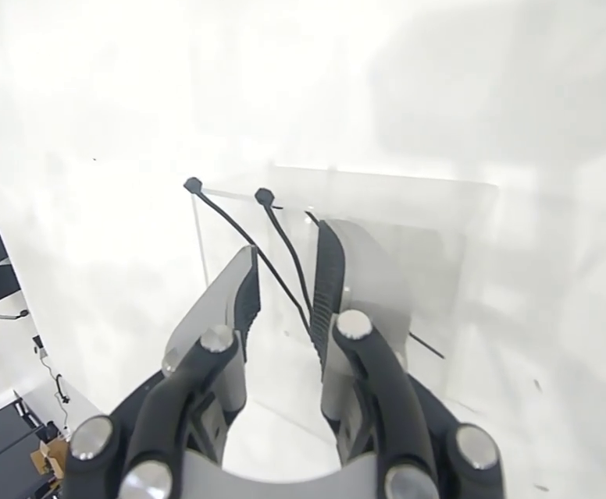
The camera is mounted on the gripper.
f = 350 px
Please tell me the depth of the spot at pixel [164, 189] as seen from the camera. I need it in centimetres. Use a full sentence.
Measured from the camera, the spot at pixel [164, 189] is 19.5 cm away.
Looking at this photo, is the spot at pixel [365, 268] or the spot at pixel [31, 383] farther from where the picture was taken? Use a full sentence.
Between the spot at pixel [365, 268] and the spot at pixel [31, 383], the more distant from the lens is the spot at pixel [31, 383].
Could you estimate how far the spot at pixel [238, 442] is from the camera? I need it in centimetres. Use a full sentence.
In camera coordinates, the spot at pixel [238, 442] has a depth of 24.7 cm.
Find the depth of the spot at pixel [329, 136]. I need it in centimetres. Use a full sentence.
The spot at pixel [329, 136] has a depth from the camera of 13.1 cm.
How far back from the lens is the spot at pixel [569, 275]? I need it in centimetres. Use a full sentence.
The spot at pixel [569, 275] appears at a camera distance of 10.7 cm.
